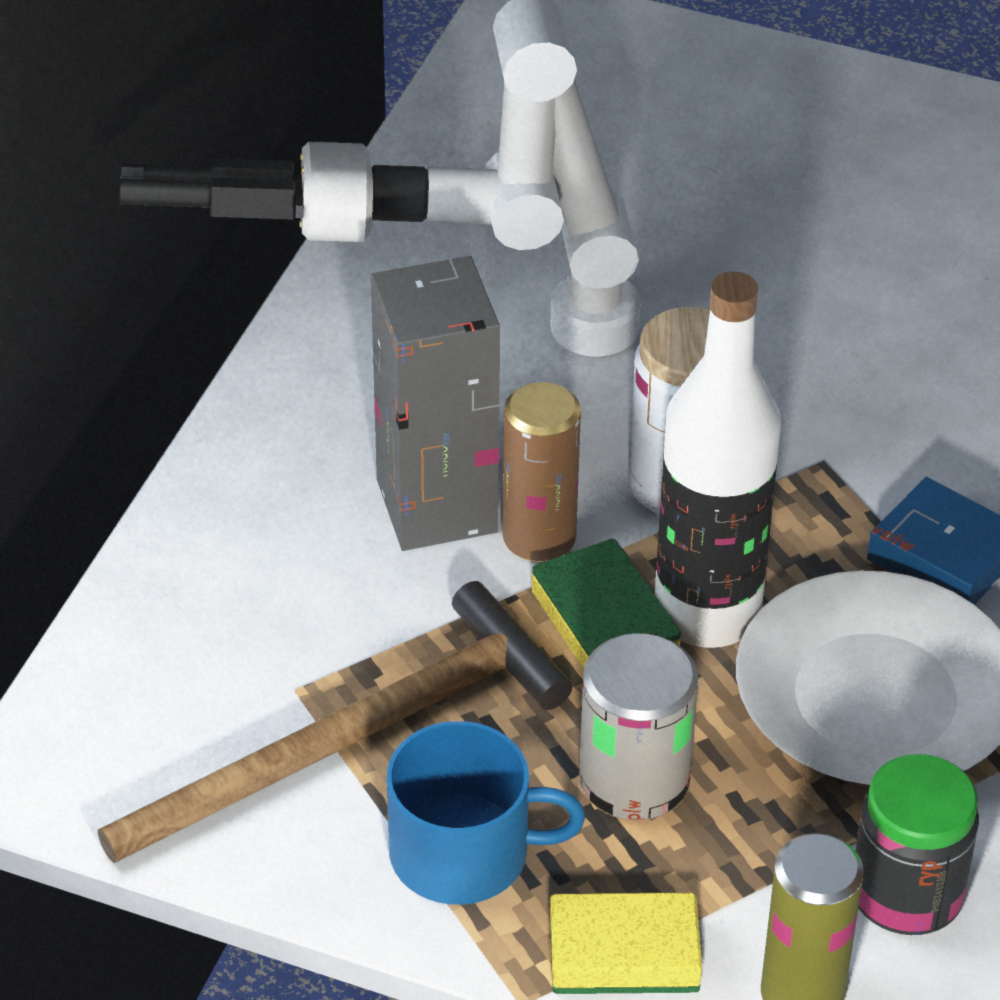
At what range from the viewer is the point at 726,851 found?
6.501 feet

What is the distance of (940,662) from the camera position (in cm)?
209.3

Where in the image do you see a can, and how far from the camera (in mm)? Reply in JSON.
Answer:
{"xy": [811, 919], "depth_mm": 1804}

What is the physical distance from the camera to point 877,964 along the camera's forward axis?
1.921 metres

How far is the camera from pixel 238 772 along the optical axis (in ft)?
6.536

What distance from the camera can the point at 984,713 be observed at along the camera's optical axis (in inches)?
80.69

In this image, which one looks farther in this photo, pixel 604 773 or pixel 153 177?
pixel 153 177

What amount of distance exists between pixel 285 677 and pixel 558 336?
39.0 cm

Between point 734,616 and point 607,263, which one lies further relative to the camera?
point 607,263

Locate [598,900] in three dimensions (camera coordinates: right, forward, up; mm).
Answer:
(63, 1920, -254)

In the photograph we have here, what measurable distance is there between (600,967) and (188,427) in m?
0.589

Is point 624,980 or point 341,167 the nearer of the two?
point 624,980

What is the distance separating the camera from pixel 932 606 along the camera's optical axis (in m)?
2.112

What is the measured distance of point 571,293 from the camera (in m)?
2.304

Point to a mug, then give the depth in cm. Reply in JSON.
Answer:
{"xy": [465, 812], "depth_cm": 199.7}

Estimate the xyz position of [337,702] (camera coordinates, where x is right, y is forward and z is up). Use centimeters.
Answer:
(-11.1, 206.9, -13.9)

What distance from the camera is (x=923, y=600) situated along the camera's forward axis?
2115 millimetres

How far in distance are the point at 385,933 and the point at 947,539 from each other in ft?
1.664

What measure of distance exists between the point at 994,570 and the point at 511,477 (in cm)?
34.8
